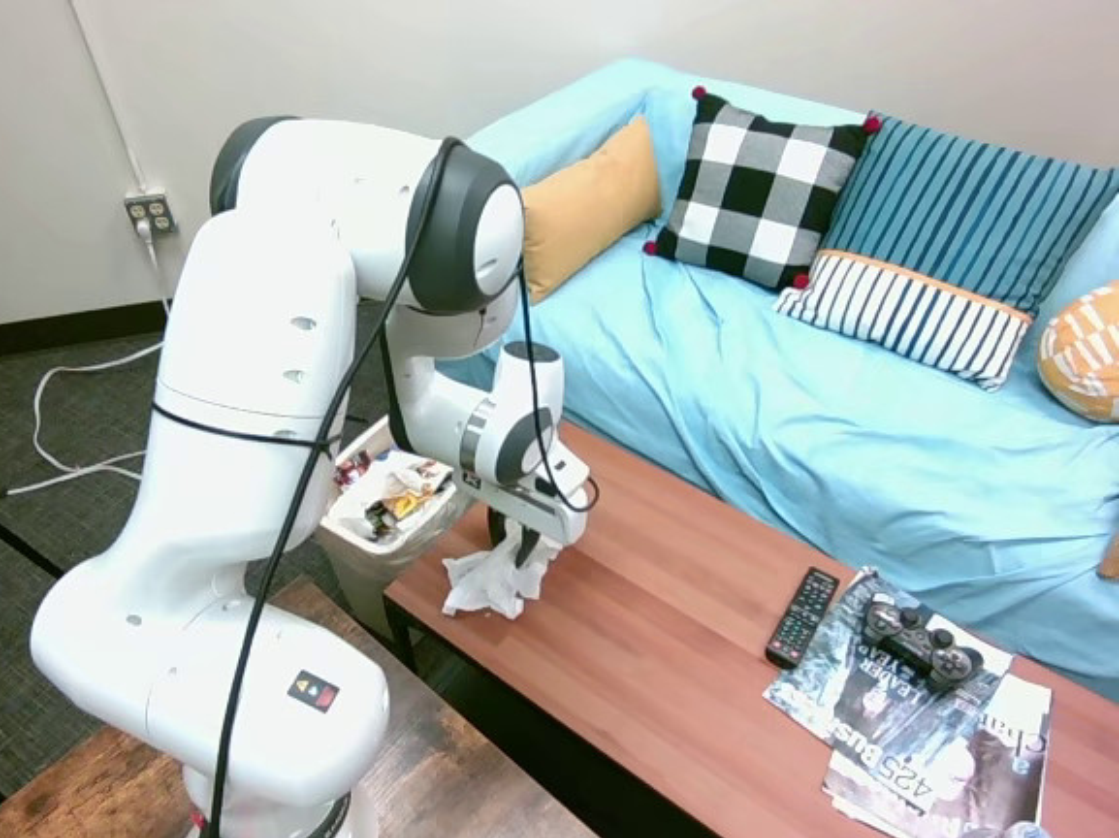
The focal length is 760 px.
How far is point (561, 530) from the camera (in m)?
0.987
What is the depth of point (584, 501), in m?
0.977
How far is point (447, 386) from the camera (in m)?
0.867
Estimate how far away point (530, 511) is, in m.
1.008
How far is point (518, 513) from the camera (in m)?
1.024
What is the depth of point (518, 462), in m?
0.834
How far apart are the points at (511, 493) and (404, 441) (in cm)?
20.1
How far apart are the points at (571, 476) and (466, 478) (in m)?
0.174
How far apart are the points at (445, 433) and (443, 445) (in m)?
0.015
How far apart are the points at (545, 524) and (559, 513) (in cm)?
3.5
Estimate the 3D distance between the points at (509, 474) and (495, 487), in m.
0.189
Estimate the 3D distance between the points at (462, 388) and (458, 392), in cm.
1.0
